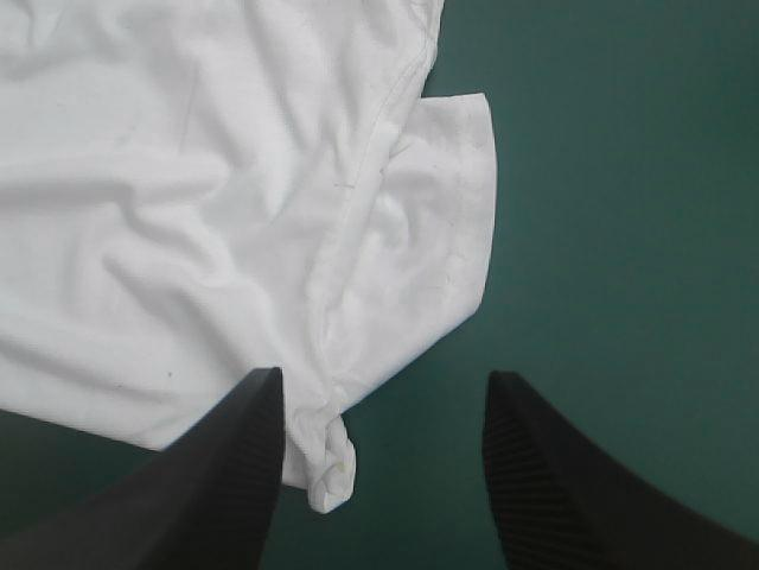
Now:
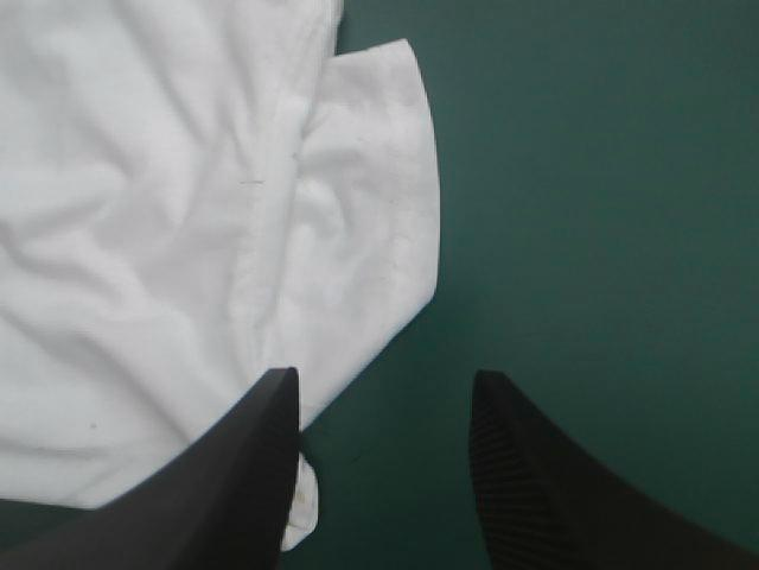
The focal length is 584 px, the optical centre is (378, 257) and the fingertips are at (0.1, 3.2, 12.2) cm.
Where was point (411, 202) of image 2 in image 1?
[469, 227]
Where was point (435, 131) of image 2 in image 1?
[498, 172]
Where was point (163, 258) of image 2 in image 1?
[256, 239]
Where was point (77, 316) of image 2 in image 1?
[174, 276]
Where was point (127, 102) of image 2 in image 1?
[246, 106]
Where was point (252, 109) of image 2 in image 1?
[353, 126]
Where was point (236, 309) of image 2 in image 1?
[313, 291]
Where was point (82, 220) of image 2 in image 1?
[193, 197]
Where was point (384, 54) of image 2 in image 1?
[464, 102]
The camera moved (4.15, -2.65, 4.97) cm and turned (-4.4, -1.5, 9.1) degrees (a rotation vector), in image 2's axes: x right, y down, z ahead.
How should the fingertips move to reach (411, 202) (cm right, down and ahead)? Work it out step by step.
In image 1: (469, 227)
Lens distortion: small
With the camera's turn undone = (469, 227) rotated by (4.4, 1.5, -9.1) degrees = (476, 166)
Shift in x = 476 − 411 = 65 px
Pixels from centre = 476 − 378 = 98 px
Depth = (focal length × move right − pixels from centre × move ahead) ÷ shift = (584 × 4.15 − 98 × 4.97) ÷ 65 = (2423.6 − 487.06) ÷ 65 = 1936.54 ÷ 65 = 29.8 cm
Right of the camera = (x − centre x) × depth ÷ focal length = (411 − 378) × 29.8 ÷ 584 = 1.7 cm
Down from the camera = (y − centre y) × depth ÷ focal length = (202 − 257) × 29.8 ÷ 584 = -2.8 cm
From the fingertips = (right, down, depth) − fingertips = (1.7, -2.8, 29.8) − (0.1, 3.2, 12.2) = (1.6, -6.0, 17.6) cm
If I closed now, would that point be between the fingertips? no
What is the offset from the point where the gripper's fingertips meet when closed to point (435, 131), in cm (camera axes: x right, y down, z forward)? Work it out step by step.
In image 1: (498, 172)
Lens distortion: small
With the camera's turn undone = (498, 172) rotated by (4.4, 1.5, -9.1) degrees = (497, 106)
Shift in x = 497 − 435 = 62 px
Pixels from centre = 497 − 378 = 119 px
Depth = (focal length × move right − pixels from centre × move ahead) ÷ shift = (584 × 4.15 − 119 × 4.97) ÷ 62 = (2423.6 − 591.43) ÷ 62 = 1832.17 ÷ 62 = 29.6 cm
Right of the camera = (x − centre x) × depth ÷ focal length = (435 − 378) × 29.6 ÷ 584 = 2.9 cm
Down from the camera = (y − centre y) × depth ÷ focal length = (131 − 257) × 29.6 ÷ 584 = -6.4 cm
From the fingertips = (right, down, depth) − fingertips = (2.9, -6.4, 29.6) − (0.1, 3.2, 12.2) = (2.8, -9.6, 17.4) cm
If I closed now, would that point be between the fingertips? no
